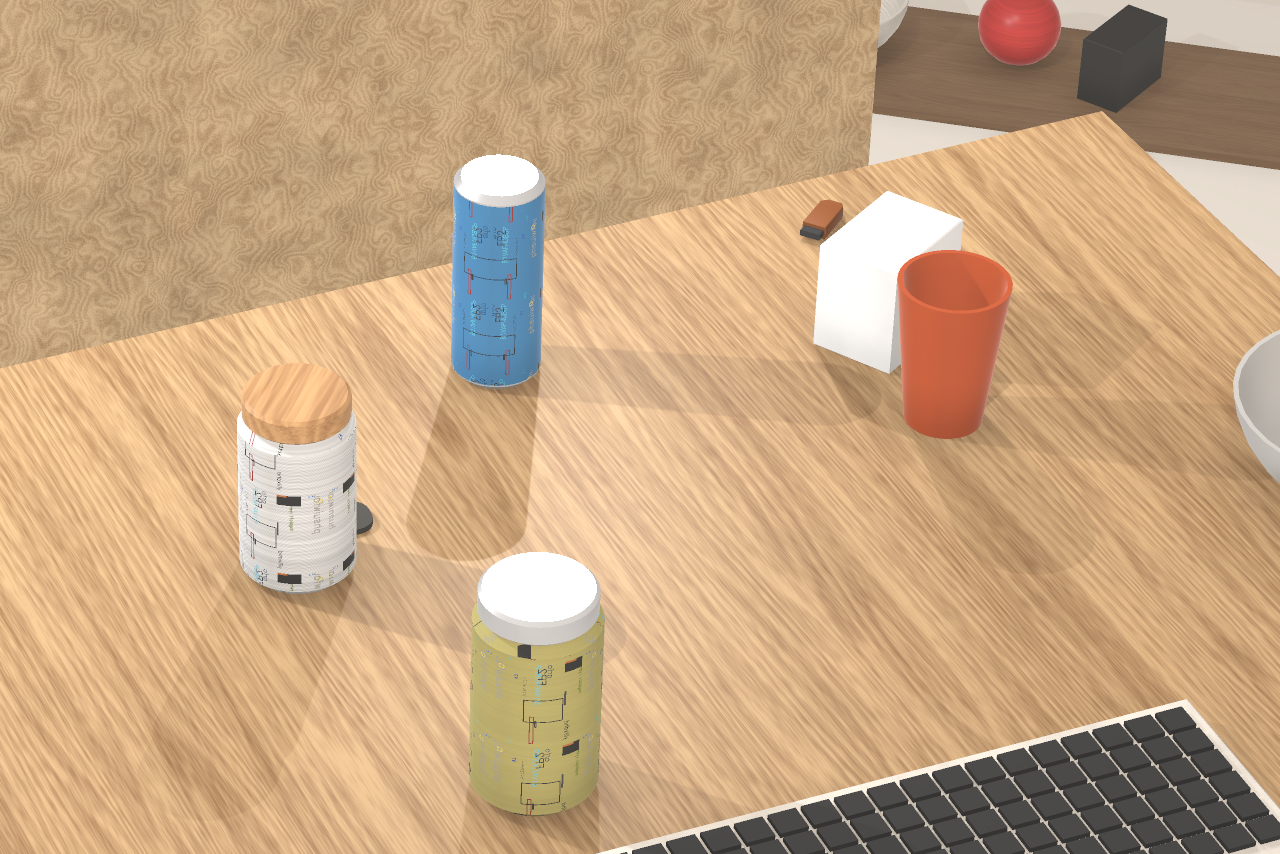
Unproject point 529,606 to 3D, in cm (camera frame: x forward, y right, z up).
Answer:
(223.8, -5.6, -9.0)

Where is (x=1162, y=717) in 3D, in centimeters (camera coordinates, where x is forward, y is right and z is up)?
(236.1, 27.7, -15.4)

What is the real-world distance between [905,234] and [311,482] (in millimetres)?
435

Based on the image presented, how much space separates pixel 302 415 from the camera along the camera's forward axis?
238.5cm

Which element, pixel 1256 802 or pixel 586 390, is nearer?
pixel 1256 802

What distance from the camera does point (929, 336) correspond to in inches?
100.21

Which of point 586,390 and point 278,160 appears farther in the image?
point 278,160

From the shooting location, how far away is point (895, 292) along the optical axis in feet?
8.56

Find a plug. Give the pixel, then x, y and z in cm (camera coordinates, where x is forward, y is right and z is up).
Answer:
[822,219], at (276.4, 11.3, 12.9)

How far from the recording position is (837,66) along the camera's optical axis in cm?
319.5

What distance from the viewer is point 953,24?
4.20 metres

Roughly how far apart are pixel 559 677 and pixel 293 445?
236 millimetres

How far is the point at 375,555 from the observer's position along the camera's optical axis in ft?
8.14

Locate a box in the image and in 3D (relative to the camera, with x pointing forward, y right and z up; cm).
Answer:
(872, 276), at (261.4, 13.7, 8.8)

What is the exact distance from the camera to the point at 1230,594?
8.134ft

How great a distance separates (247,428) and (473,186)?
23.2cm

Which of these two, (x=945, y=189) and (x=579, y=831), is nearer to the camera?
(x=579, y=831)

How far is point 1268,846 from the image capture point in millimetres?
2282

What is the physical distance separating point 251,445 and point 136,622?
12.0 centimetres
